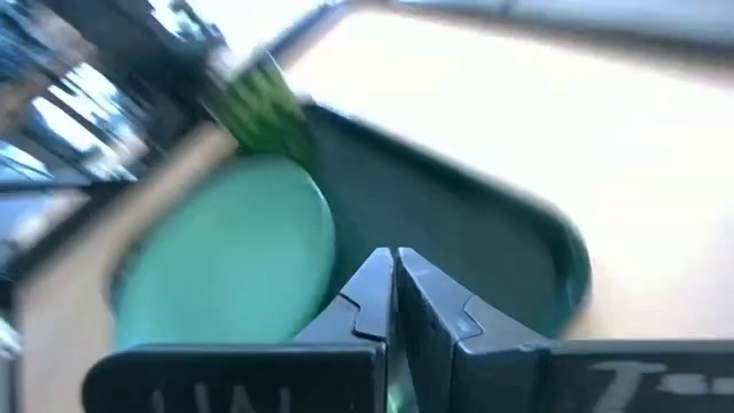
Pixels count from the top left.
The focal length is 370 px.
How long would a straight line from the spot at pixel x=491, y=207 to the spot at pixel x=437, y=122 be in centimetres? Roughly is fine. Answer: 13 centimeters
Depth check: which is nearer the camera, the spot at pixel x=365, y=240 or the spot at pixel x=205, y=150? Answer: the spot at pixel x=365, y=240
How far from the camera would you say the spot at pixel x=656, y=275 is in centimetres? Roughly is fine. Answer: 26 centimeters
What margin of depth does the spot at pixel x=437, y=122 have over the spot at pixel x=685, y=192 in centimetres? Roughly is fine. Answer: 14 centimeters
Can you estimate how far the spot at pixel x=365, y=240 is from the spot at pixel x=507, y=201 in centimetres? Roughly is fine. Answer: 13 centimeters
